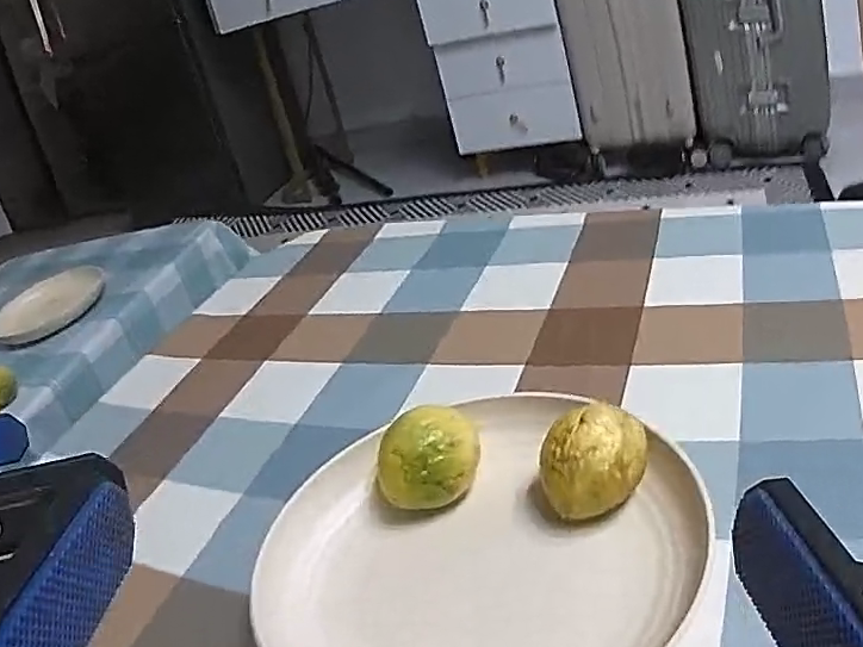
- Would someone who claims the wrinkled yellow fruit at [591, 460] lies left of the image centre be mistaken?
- Yes.
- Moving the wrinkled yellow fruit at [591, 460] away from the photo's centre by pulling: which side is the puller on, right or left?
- Right.
